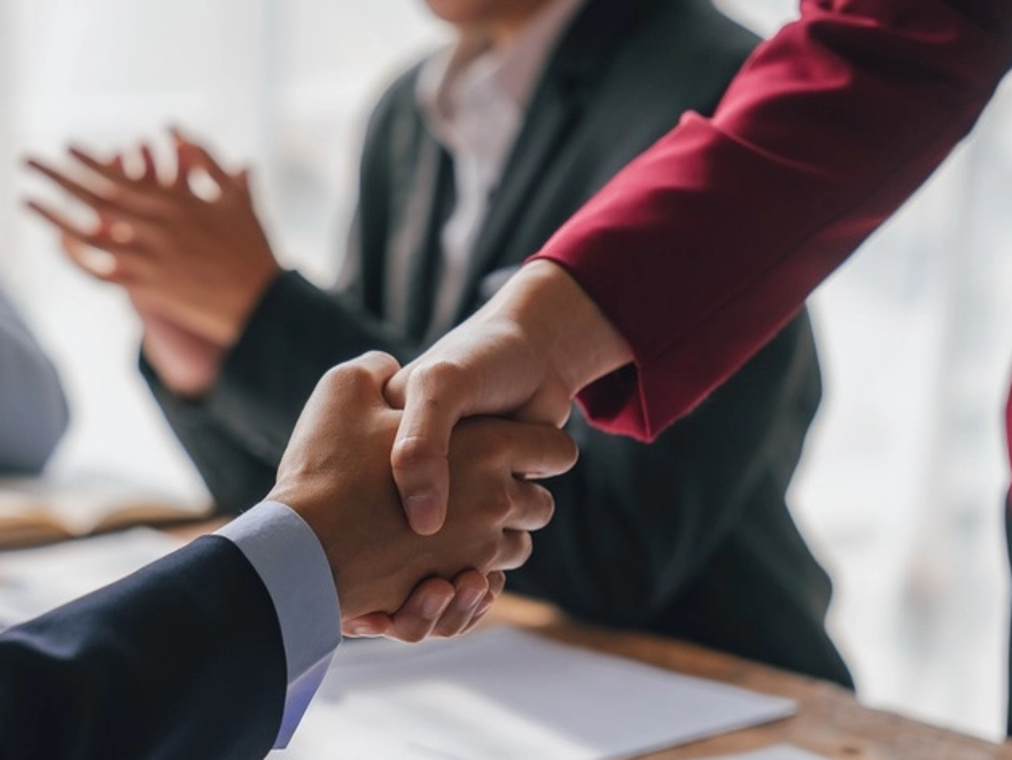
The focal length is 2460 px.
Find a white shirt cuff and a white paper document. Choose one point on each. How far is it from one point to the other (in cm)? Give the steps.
White shirt cuff: pixel (293, 598), depth ~ 87.1 cm
White paper document: pixel (483, 720), depth ~ 107.7 cm
Gap in the image plane ~ 11.0 cm
Depth gap = 107.7 - 87.1 = 20.6 cm
Straight-line distance = sqrt(gap in the image plane**2 + depth gap**2) = sqrt(11.0**2 + 20.6**2) = 23.4 cm
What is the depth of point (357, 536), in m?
0.92
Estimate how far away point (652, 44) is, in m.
1.34
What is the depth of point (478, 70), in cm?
147.1
